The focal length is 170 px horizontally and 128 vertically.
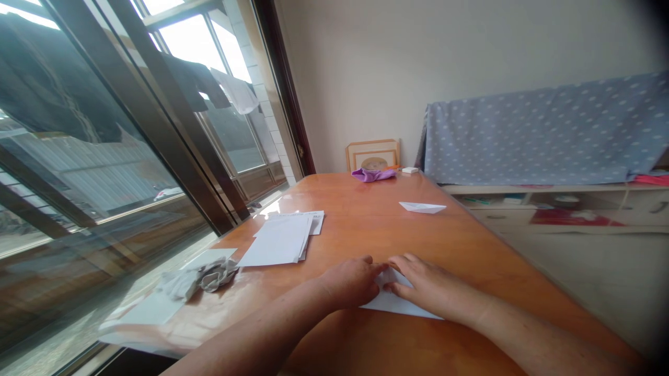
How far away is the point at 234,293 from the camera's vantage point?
34.9cm

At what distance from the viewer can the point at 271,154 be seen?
337.7cm

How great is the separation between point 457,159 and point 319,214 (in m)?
1.248

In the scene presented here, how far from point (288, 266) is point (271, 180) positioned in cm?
353.1

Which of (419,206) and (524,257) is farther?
(419,206)

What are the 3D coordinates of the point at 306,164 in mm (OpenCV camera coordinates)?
(-265, -332, 1475)

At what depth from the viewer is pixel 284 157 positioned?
61.50 inches

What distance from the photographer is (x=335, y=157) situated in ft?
5.301

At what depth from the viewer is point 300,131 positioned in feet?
4.363

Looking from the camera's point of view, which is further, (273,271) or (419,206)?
(419,206)

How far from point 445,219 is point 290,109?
1.362m

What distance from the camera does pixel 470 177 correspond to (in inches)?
52.15

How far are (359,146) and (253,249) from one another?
1.428 meters

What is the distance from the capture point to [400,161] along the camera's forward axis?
1.546 m

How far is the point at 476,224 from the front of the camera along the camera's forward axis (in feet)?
1.535

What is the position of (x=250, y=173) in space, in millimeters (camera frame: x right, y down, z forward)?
(-1520, -463, 2948)

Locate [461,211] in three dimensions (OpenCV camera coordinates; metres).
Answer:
(0.415, 0.081, 0.552)

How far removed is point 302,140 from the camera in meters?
1.370

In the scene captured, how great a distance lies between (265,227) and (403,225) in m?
0.449

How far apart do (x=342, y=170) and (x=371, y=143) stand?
1.383 ft
